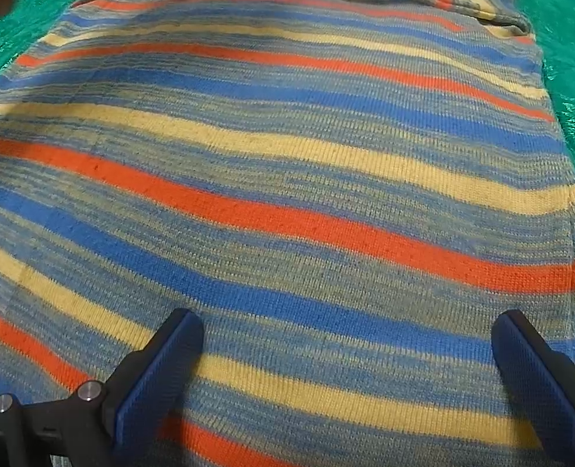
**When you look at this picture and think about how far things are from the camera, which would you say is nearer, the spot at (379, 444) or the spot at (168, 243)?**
The spot at (379, 444)

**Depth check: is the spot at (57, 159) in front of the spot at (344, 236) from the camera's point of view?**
Nope

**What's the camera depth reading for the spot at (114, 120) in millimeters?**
156 mm

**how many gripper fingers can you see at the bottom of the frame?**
Two gripper fingers are visible, one on the left and one on the right.

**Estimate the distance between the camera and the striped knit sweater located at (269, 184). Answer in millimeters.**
128 mm

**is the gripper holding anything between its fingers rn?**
No, the fingers are wide open with nothing gripped between them.

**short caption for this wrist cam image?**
Striped knit fabric on green surface

